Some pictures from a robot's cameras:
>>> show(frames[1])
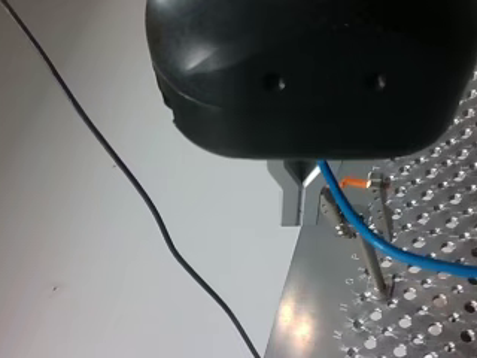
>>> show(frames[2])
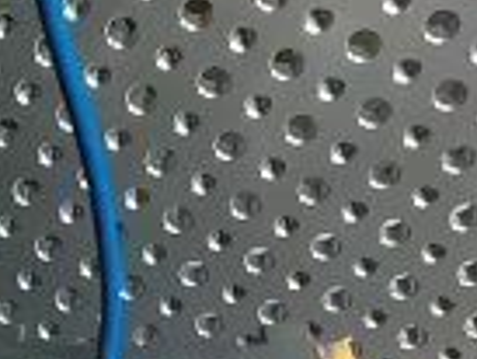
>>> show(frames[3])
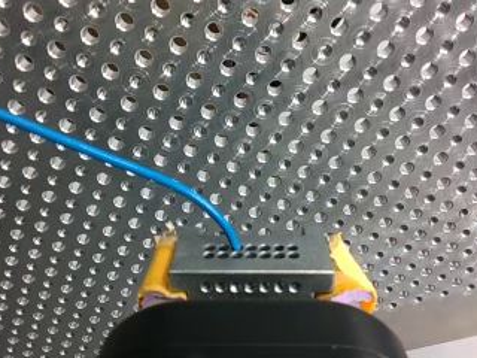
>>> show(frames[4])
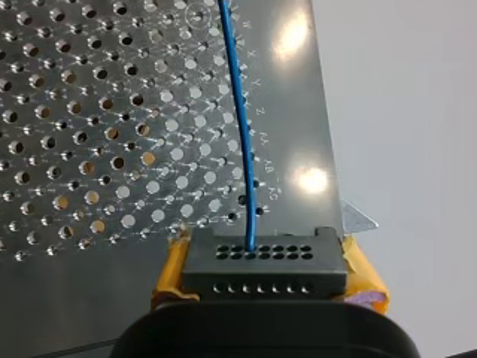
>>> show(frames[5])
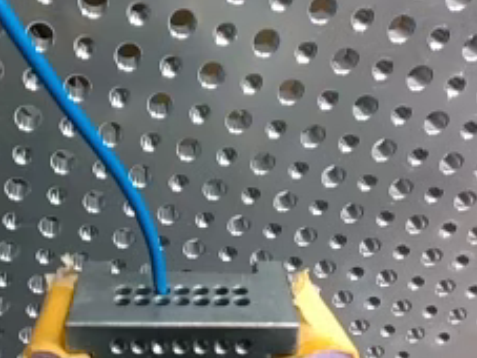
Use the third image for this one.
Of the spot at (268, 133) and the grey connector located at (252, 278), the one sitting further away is the spot at (268, 133).
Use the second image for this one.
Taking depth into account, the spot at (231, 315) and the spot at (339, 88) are 8 centimetres apart.
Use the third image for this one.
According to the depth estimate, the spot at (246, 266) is 11 centimetres from the camera.
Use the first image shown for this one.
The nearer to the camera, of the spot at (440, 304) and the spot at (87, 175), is the spot at (440, 304).
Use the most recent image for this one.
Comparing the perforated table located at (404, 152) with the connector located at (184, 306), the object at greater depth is the perforated table.
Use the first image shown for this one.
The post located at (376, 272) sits 29 centimetres from the camera.
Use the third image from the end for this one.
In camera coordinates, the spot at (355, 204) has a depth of 30 centimetres.
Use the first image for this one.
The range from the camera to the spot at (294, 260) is 36 centimetres.
